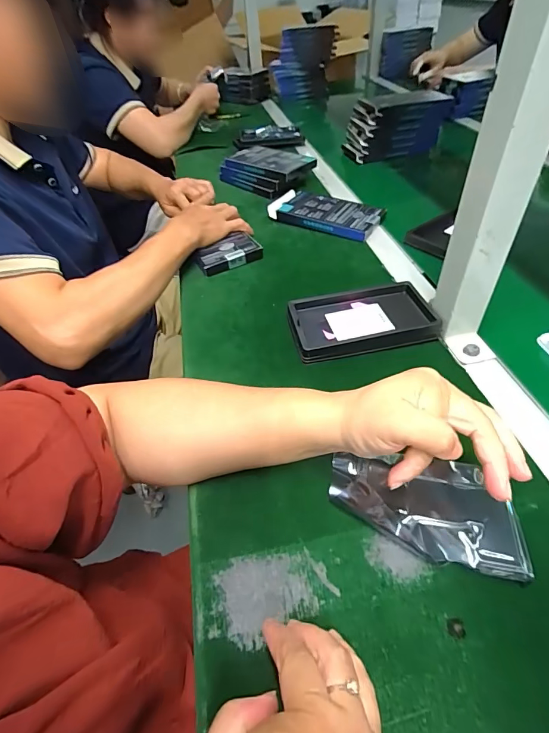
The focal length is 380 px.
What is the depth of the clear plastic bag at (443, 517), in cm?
30.5
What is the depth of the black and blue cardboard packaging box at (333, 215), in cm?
66.1
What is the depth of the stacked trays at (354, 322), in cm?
45.3
